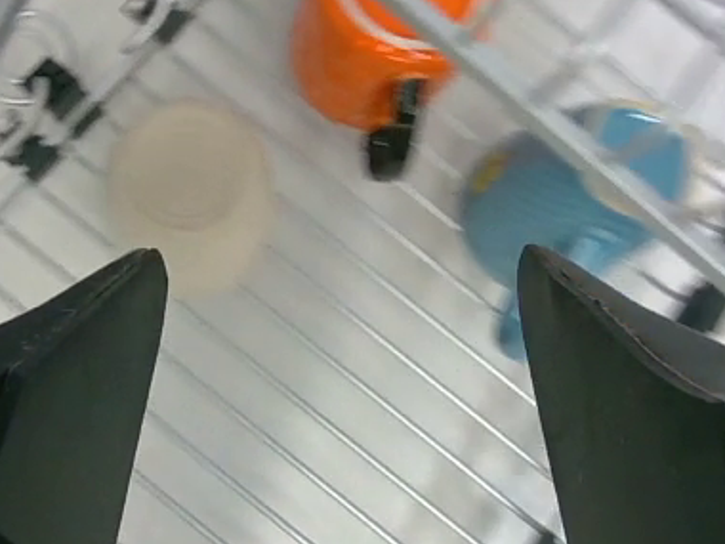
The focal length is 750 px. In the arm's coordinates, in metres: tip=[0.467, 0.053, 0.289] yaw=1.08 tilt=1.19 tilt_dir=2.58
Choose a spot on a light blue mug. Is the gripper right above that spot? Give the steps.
Light blue mug: at (525, 197)
Where the gripper would land: (254, 352)
Offset right in the picture ≈ 0.109 m
Offset up in the picture ≈ 0.062 m
Picture right, in the arm's axes = (cos(yaw), sin(yaw)) = (cos(1.08), sin(1.08)) = (0.471, 0.882)
Picture up, in the arm's axes = (-sin(yaw), cos(yaw)) = (-0.882, 0.471)
Move = offset right × picture right + offset up × picture up = 0.109 × (0.471, 0.882) + 0.062 × (-0.882, 0.471) = (-0.003, 0.125) m
New position = tip + move = (0.467, 0.053) + (-0.003, 0.125) = (0.464, 0.178) m
Distance to move = √((-0.003)² + 0.125²) = 0.125 m
Lined up (within 0.02 m)? 0.125 ≥ 0.02, so no
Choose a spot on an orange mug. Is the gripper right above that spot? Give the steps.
Orange mug: at (365, 69)
Where the gripper would land: (254, 352)
Offset right in the picture ≈ 0.038 m
Offset up in the picture ≈ 0.114 m
Picture right, in the arm's axes = (cos(yaw), sin(yaw)) = (cos(1.08), sin(1.08)) = (0.471, 0.882)
Picture up, in the arm's axes = (-sin(yaw), cos(yaw)) = (-0.882, 0.471)
Move = offset right × picture right + offset up × picture up = 0.038 × (0.471, 0.882) + 0.114 × (-0.882, 0.471) = (-0.083, 0.087) m
New position = tip + move = (0.467, 0.053) + (-0.083, 0.087) = (0.384, 0.140) m
Distance to move = √((-0.083)² + 0.087²) = 0.120 m
Lined up (within 0.02 m)? 0.120 ≥ 0.02, so no
